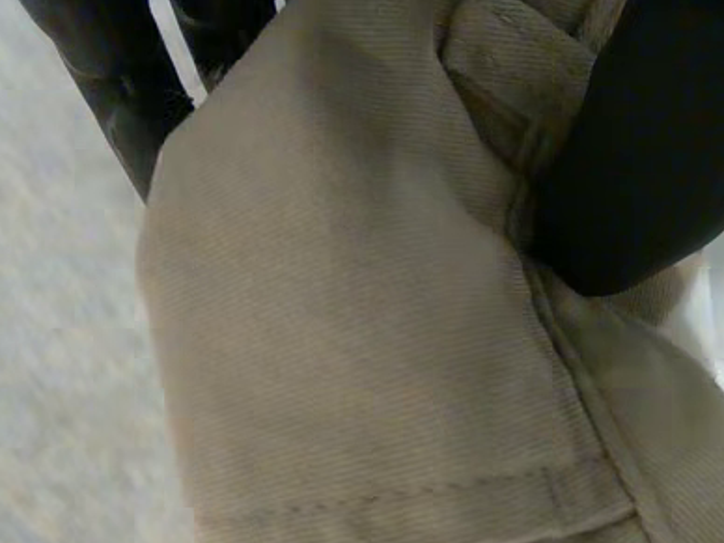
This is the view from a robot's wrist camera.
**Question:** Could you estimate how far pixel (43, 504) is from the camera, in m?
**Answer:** 0.57

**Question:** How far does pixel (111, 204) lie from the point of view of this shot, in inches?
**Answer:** 24

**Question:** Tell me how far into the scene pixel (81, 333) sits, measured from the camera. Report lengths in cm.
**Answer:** 59

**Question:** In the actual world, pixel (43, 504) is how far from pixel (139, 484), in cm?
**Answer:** 7

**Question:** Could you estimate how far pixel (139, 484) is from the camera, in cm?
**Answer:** 60

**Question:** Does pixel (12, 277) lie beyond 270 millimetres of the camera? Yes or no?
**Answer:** yes

